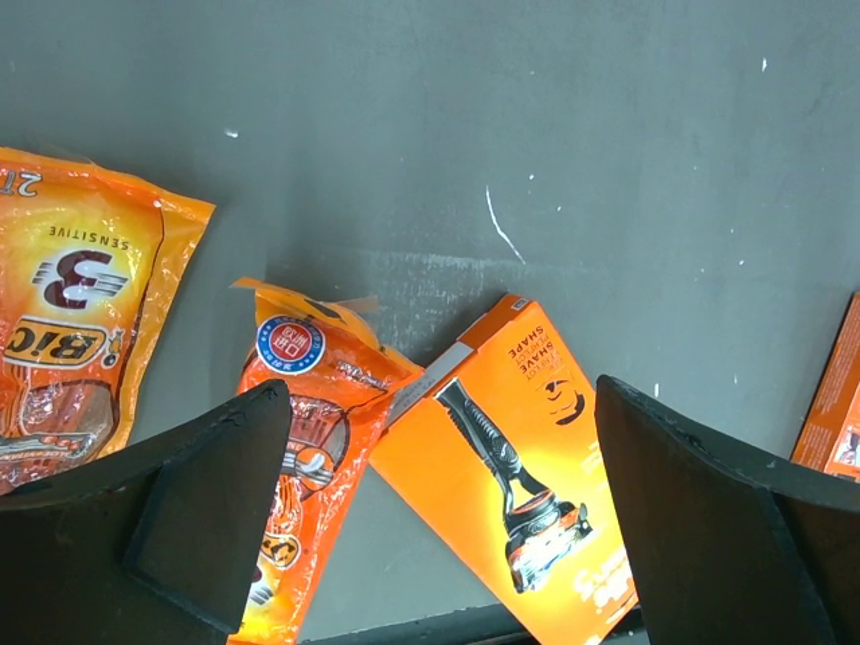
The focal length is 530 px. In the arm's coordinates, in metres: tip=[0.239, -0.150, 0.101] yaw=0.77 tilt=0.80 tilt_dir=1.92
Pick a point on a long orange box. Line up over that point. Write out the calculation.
Long orange box: pixel (503, 403)
Going straight down, the gripper lands at: (402, 365)
Error right in the image ≈ 0.056 m
Error up in the image ≈ -0.030 m
Image right, in the arm's axes = (cos(yaw), sin(yaw)) = (cos(0.77), sin(0.77)) = (0.718, 0.696)
Image up, in the arm's axes = (-sin(yaw), cos(yaw)) = (-0.696, 0.718)
Move = error right · image right + error up · image up = 0.056 · (0.718, 0.696) + (-0.030) · (-0.696, 0.718) = (0.061, 0.017) m
Goal = tip + move = (0.239, -0.150) + (0.061, 0.017) = (0.300, -0.133) m
Distance to move = √(0.061² + 0.017²) = 0.063 m
Lined up to begin with (within 0.02 m)? 0.063 ≥ 0.02, so no
